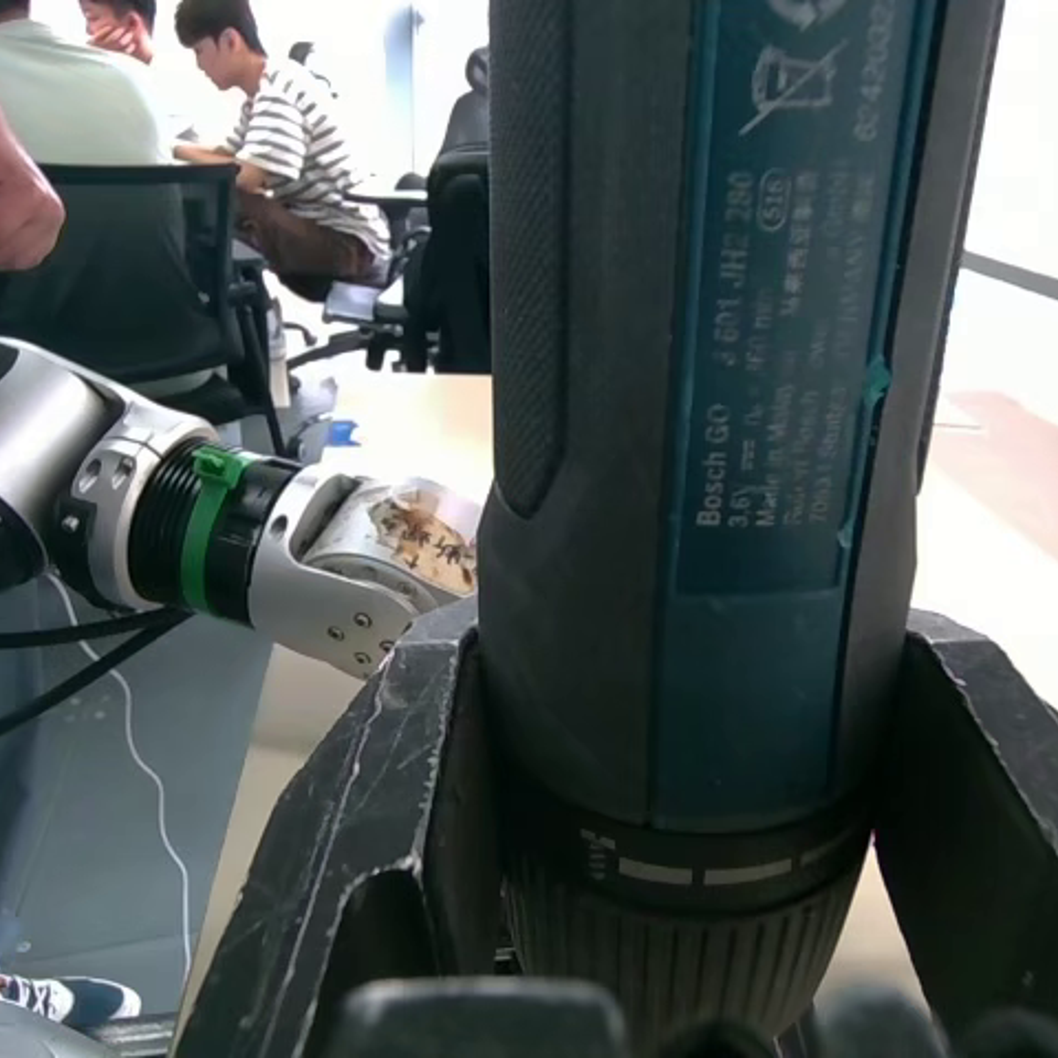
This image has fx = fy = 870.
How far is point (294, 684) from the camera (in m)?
0.332
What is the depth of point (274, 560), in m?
0.273
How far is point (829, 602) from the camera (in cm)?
6.4
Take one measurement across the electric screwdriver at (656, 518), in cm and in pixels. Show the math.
Actual span ≈ 3.3 cm
Endpoints: (486, 515), (913, 525)
Apparent span = √((913 - 486)² + (525 - 515)²) = 427 px
